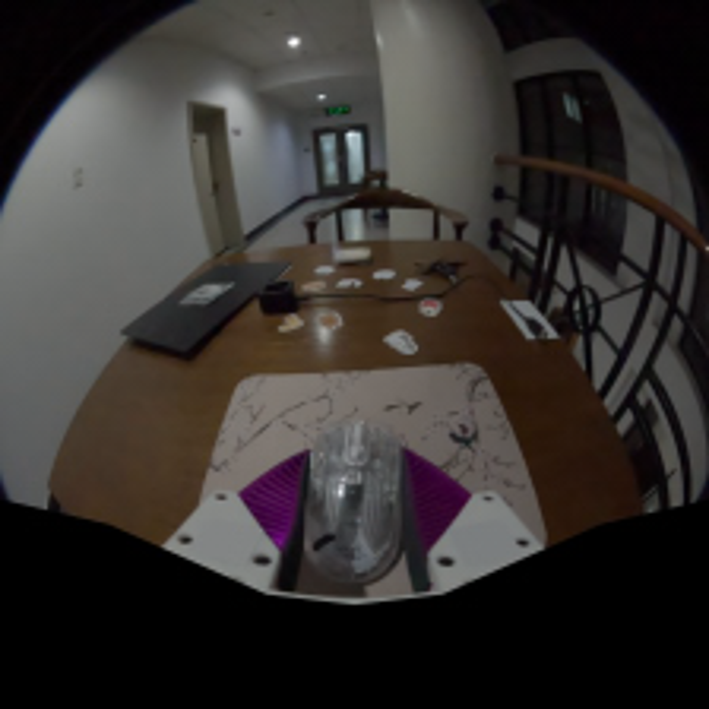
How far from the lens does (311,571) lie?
12.2 cm

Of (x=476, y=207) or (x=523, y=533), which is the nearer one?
(x=523, y=533)

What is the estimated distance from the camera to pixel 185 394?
242mm

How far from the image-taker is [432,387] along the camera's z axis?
23.7cm

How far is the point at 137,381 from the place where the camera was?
0.258 m

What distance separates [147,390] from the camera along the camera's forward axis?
245 mm

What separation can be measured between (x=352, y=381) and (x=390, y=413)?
0.162ft

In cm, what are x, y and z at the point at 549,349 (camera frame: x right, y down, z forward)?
(22.8, -0.5, 26.7)

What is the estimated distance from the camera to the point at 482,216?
4.492 ft

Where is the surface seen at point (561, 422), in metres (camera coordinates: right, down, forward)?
(0.184, 0.061, 0.189)

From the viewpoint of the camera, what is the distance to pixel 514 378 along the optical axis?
23.8 centimetres

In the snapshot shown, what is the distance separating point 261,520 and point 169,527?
11.7 cm

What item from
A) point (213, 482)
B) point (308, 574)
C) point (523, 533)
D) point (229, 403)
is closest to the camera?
point (523, 533)

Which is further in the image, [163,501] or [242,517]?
[163,501]

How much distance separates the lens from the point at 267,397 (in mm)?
238

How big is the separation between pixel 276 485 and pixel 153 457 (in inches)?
5.78

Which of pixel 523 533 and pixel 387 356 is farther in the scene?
pixel 387 356

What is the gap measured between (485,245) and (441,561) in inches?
69.47

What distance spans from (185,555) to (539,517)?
0.204m

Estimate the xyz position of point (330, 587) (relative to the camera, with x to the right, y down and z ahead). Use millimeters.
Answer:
(-14, 135, 116)

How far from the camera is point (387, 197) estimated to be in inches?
44.40

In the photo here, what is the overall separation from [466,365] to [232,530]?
24.0 centimetres

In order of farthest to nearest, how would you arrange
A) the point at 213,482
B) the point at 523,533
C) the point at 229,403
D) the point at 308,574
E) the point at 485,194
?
the point at 485,194
the point at 229,403
the point at 213,482
the point at 308,574
the point at 523,533
